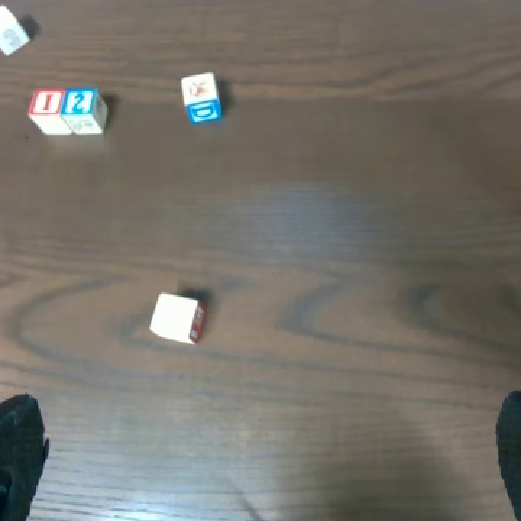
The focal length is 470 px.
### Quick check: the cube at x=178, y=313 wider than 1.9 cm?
Yes

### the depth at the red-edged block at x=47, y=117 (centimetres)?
43.1 cm

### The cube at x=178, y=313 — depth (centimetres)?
35.5 cm

